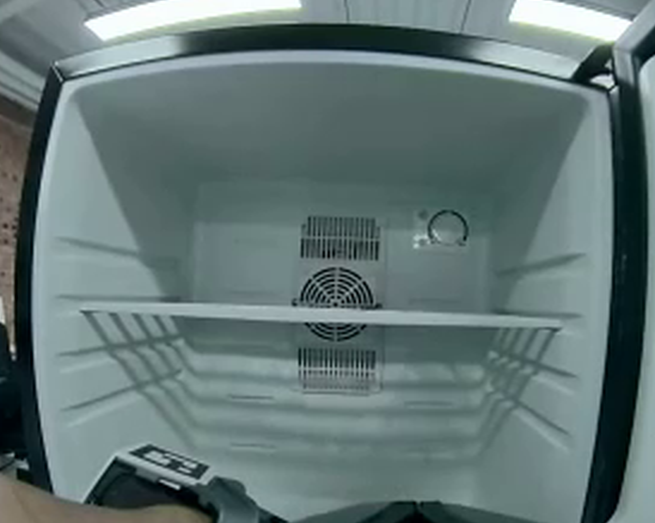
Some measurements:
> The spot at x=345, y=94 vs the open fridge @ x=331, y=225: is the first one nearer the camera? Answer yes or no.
yes
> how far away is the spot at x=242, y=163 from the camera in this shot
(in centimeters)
The spot at x=242, y=163 sits about 36.2 cm away.
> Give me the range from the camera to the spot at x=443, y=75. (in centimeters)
Approximately 21.2 cm.
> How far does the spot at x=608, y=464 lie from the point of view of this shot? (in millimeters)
Somewhere near 134 mm.
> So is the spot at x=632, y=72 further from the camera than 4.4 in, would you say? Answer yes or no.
yes
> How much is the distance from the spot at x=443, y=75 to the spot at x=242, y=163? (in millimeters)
Estimated: 213 mm.
